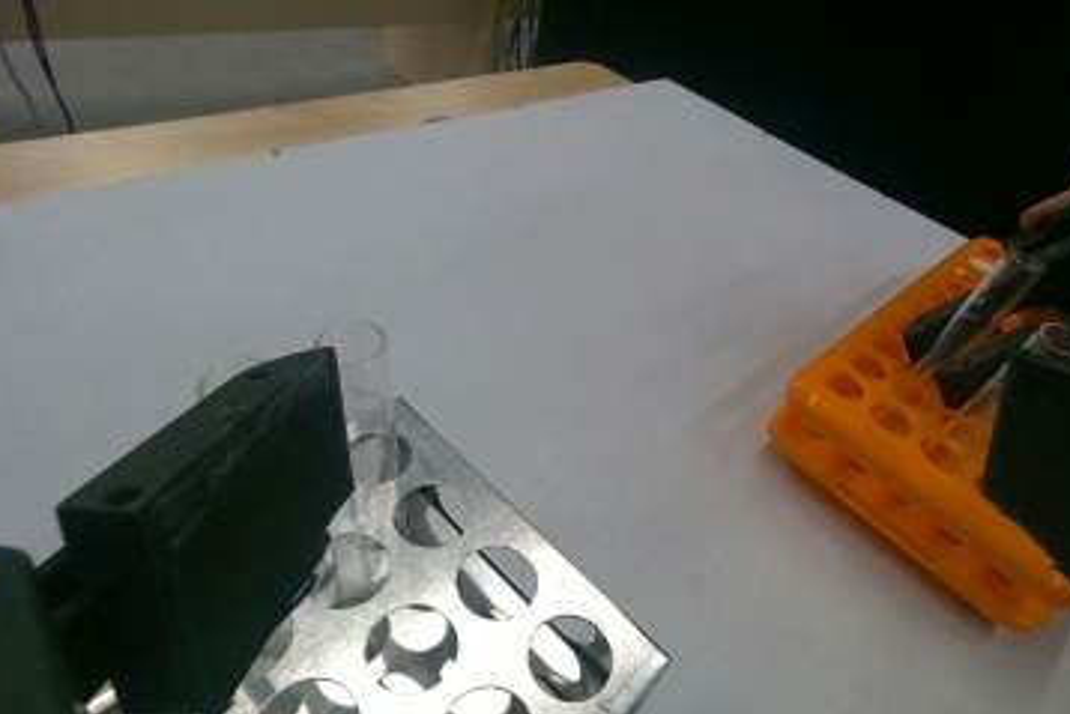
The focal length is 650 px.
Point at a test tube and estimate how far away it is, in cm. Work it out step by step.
Position in the image: (1017, 270)
Opposite edges: (943, 363), (1029, 255)
Size in pixels = sqrt((1029 - 943)^2 + (363 - 255)^2) = 138 px
Physical size: about 5.3 cm
Depth = focal length * physical size / size in pixels = 650 * 5.3 / 138 = 25.0 cm
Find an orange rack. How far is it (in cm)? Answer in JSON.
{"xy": [859, 425], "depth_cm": 25.0}
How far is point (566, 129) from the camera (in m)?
0.514
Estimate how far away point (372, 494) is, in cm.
15.8
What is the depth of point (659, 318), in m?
0.356
